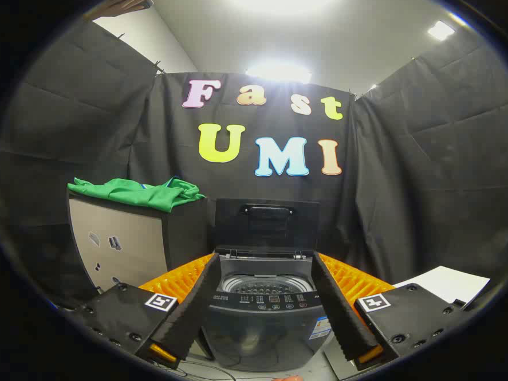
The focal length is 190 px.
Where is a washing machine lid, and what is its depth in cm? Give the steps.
Position in the image: (264, 227)
Edge pixels: (214, 226), (318, 229)
Size in pixels = √((318 − 214)² + (229 − 226)²) = 104 px
Actual size ≈ 36.0 cm
Distance from the camera = focal length × actual size / size in pixels = 190 × 36.0 / 104 = 65.8 cm
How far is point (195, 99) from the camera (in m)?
1.212
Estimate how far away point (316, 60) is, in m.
2.099
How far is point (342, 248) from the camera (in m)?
1.254
